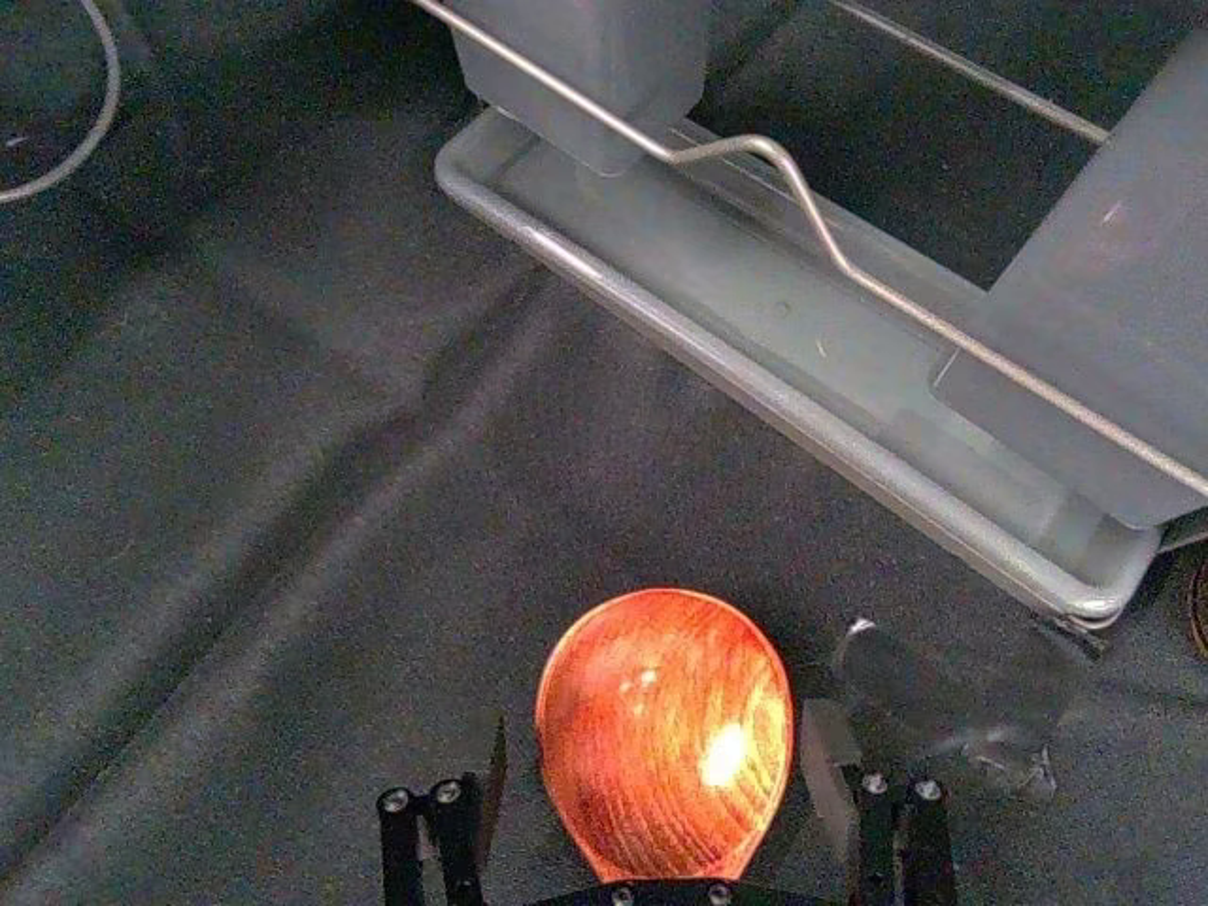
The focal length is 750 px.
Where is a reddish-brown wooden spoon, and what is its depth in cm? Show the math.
Pixel: (665, 703)
Endpoints: (539, 738), (791, 731)
Apparent size = √((791 - 539)² + (738 - 731)²) = 252 px
Actual size ≈ 5.8 cm
Depth = focal length × actual size / apparent size = 750 × 5.8 / 252 = 17.3 cm
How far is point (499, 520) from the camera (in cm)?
21.4
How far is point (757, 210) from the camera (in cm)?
23.7
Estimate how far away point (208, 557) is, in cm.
21.3
